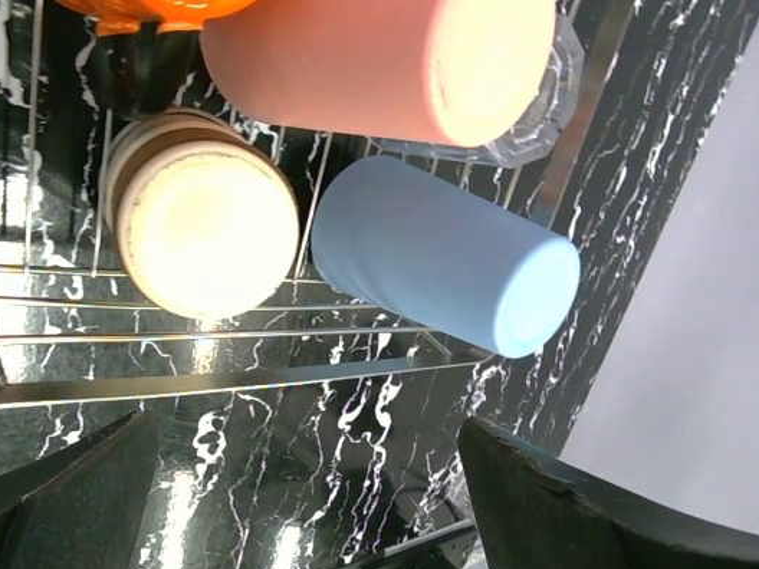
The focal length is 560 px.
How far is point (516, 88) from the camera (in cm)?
18.8
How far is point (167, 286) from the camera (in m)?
0.21
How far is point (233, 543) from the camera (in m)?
0.45
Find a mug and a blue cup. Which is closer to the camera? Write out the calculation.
Mug: at (143, 58), depth ≈ 18.7 cm
Blue cup: at (407, 243), depth ≈ 27.8 cm
Compare the depths: 18.7 < 27.8
Closer: mug
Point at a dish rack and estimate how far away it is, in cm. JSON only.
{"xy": [2, 309], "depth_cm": 27.3}
